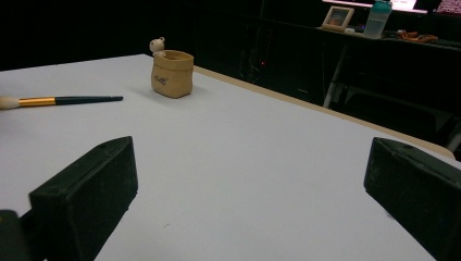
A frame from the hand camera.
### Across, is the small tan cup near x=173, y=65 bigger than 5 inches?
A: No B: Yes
A: No

